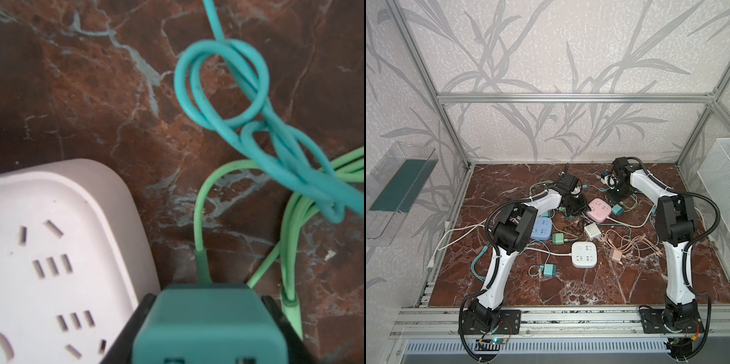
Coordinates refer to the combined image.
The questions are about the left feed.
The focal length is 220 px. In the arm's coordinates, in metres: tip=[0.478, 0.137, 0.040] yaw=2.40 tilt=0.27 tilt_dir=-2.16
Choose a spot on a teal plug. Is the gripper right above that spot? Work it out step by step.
Teal plug: pixel (207, 328)
Going straight down, the gripper lands at: (205, 265)
Error right in the image ≈ 0.002 m
Error up in the image ≈ 0.018 m (measured parallel to the ground, though from here the point appears below the landing spot)
Image right, in the arm's axes = (cos(yaw), sin(yaw)) = (cos(2.40), sin(2.40)) = (-0.737, 0.675)
Image up, in the arm's axes = (-sin(yaw), cos(yaw)) = (-0.675, -0.737)
Move = error right × image right + error up × image up = 0.002 × (-0.737, 0.675) + 0.018 × (-0.675, -0.737) = (-0.014, -0.012) m
Goal = tip + move = (0.478, 0.137) + (-0.014, -0.012) = (0.464, 0.125) m
Length of the move = √((-0.014)² + (-0.012)²) = 0.018 m
Lined up (within 0.02 m)? 0.018 < 0.02, so yes
